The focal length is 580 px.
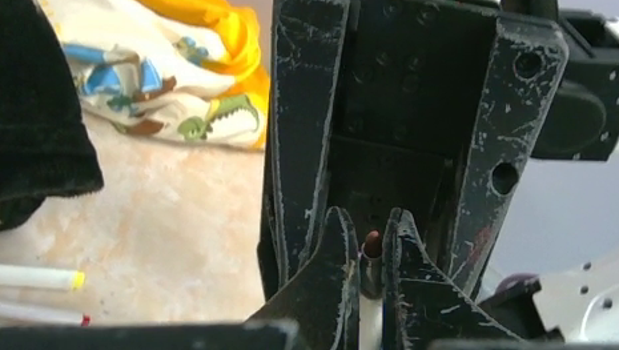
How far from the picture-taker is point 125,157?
0.498 metres

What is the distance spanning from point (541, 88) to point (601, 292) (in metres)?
0.292

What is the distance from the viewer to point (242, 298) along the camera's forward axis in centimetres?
47.0

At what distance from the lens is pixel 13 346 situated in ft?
0.118

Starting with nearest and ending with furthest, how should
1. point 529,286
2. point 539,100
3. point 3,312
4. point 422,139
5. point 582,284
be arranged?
point 539,100 → point 422,139 → point 3,312 → point 582,284 → point 529,286

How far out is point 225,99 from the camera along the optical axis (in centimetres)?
56.4

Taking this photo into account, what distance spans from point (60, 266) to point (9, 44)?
0.155 metres

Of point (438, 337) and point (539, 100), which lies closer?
point (438, 337)

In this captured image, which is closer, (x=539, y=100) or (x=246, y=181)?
(x=539, y=100)

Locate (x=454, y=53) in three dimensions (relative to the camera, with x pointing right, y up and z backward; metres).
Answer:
(0.043, 0.036, -0.166)

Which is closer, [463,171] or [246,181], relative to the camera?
[463,171]

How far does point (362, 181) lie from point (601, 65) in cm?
13.4

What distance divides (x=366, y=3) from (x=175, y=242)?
13.42 inches

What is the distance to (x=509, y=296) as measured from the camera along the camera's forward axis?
1.425 feet

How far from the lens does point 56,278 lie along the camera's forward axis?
0.375 meters

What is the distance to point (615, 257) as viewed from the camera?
39.7 cm

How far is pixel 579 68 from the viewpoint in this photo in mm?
243

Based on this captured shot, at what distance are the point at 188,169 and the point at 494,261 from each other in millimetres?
439

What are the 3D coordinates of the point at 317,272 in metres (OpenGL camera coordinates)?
(0.002, -0.017, -0.101)

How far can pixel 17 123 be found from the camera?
0.320m

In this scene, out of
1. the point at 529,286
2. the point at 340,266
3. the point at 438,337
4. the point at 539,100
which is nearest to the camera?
the point at 438,337

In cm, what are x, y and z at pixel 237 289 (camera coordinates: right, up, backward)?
(-5.5, -9.1, -47.2)

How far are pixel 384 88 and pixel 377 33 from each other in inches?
0.67
